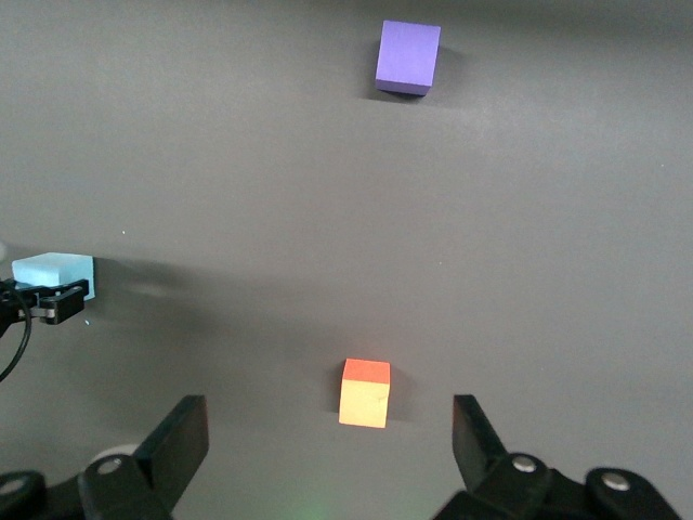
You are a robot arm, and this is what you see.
closest between the purple block at <408, 56> and the surface at <487, 158>: the purple block at <408, 56>
closest between the surface at <644, 158> and the surface at <530, 425>: the surface at <644, 158>
the orange block at <364, 393> z distance from camera: 53 centimetres
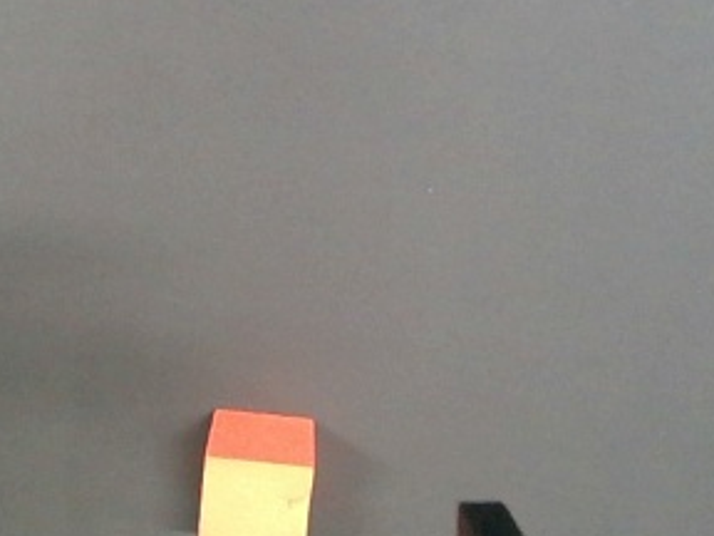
the surface at <63, 331> z distance from camera: 56 centimetres
